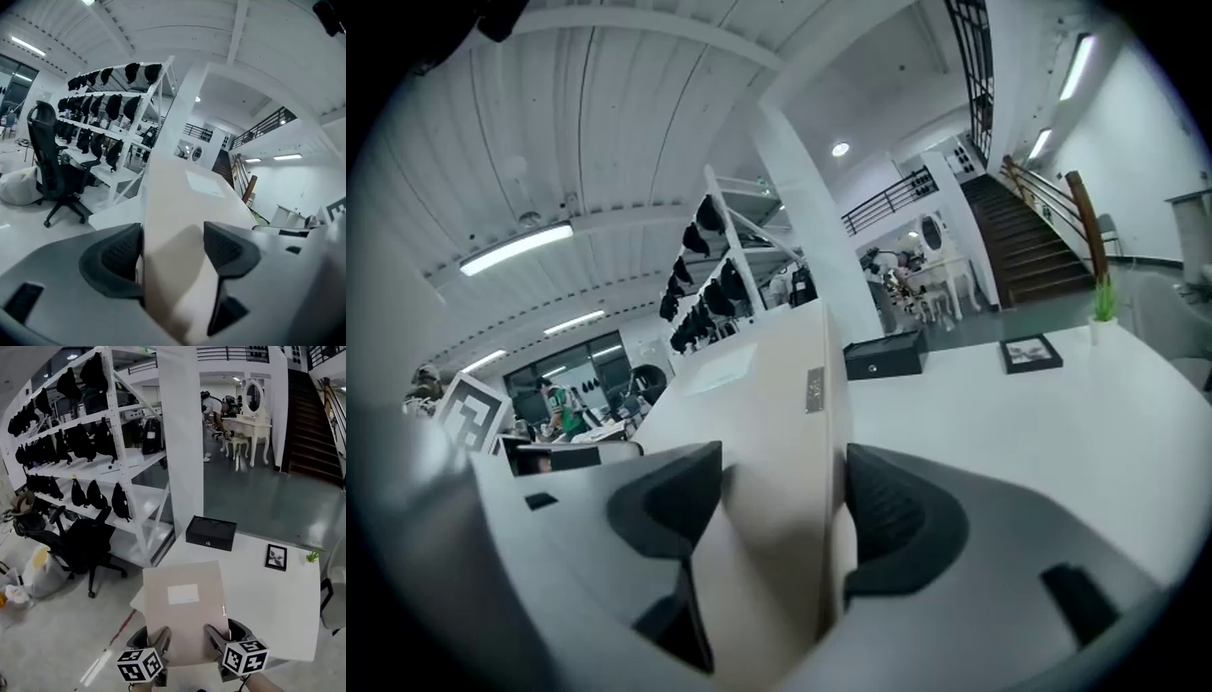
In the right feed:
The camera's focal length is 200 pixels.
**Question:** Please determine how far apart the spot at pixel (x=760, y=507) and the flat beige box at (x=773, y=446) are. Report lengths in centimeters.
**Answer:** Around 2.9 centimeters, point to point.

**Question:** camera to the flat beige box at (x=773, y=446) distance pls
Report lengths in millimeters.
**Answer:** I'd estimate 95 millimeters.

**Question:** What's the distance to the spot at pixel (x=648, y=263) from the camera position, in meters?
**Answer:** The spot at pixel (x=648, y=263) sits about 3.087 meters away.

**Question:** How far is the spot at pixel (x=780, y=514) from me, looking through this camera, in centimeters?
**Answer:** Approximately 6.7 centimeters.

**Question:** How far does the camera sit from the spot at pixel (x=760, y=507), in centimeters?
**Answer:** 7.3 centimeters from the camera.

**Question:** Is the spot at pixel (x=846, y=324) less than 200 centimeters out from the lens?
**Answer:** Yes.

